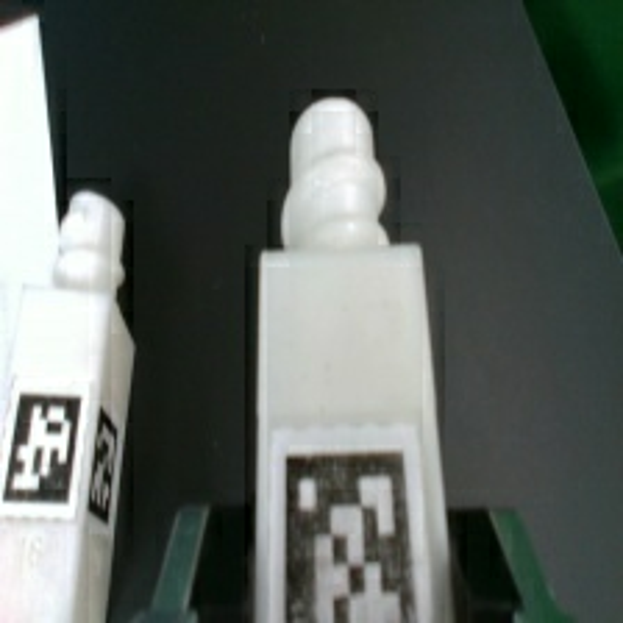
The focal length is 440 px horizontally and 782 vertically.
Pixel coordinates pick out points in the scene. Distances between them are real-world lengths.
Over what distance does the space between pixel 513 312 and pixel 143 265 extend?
0.533 feet

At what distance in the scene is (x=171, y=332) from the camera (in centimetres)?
18.1

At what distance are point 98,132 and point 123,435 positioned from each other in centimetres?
8.3

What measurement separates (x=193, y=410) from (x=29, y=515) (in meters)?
0.058

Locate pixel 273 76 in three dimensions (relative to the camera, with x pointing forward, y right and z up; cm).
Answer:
(21.7, -2.1, 6.4)

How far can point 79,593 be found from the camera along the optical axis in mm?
130

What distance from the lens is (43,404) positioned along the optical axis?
138mm

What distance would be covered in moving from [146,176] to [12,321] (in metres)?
0.061

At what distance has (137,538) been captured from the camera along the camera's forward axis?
0.528ft

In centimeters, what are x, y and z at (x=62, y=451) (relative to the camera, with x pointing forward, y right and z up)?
(13.5, -7.8, -2.5)

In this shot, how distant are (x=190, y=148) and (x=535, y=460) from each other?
168 mm

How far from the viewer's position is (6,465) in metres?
0.132

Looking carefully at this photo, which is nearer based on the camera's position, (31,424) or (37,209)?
(31,424)

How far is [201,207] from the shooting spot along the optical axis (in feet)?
0.642

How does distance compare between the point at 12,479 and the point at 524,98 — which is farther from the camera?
the point at 524,98

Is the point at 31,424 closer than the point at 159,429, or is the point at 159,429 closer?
the point at 31,424

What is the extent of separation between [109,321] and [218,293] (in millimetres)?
46

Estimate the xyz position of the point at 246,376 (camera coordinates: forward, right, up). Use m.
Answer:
(0.179, -0.028, -0.016)

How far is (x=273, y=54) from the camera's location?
220 millimetres

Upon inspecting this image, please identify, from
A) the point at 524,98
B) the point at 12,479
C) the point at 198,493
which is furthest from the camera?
the point at 524,98

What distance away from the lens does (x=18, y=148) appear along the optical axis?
7.64 inches

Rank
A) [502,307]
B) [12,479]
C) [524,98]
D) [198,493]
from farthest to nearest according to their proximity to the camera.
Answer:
[524,98] > [502,307] > [198,493] > [12,479]

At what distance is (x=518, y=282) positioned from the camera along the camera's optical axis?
7.94 inches
